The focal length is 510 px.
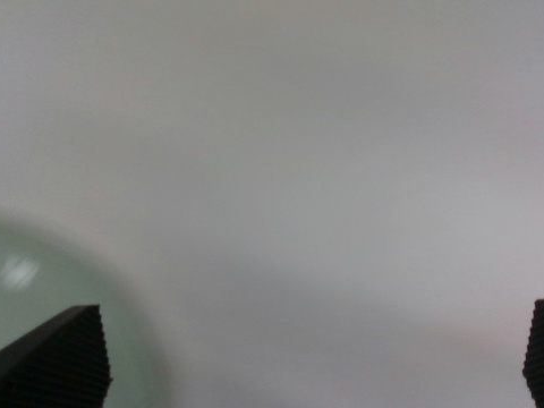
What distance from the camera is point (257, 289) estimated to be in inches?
9.00

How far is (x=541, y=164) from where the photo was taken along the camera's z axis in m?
0.219

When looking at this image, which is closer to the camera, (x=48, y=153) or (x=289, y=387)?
(x=289, y=387)

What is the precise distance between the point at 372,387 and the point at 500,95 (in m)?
0.143

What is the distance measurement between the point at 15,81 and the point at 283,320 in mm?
169

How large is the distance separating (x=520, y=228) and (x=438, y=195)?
38 mm

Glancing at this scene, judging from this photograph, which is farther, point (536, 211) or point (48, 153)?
point (48, 153)

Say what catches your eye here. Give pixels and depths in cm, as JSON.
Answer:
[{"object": "green bowl", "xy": [3, 300], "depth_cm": 23.6}]

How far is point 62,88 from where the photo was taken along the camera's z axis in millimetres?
247

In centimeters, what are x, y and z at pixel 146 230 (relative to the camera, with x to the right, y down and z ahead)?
(-5.6, 1.2, 23.5)

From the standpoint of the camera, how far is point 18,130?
0.813 ft

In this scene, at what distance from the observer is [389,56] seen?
239mm

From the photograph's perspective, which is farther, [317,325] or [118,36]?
[118,36]

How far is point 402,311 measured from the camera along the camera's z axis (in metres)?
0.221

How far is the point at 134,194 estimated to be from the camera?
238 mm

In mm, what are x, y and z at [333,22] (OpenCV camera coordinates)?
(29, -84, 237)

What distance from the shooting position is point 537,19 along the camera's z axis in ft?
0.770

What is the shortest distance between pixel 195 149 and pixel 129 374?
103 mm
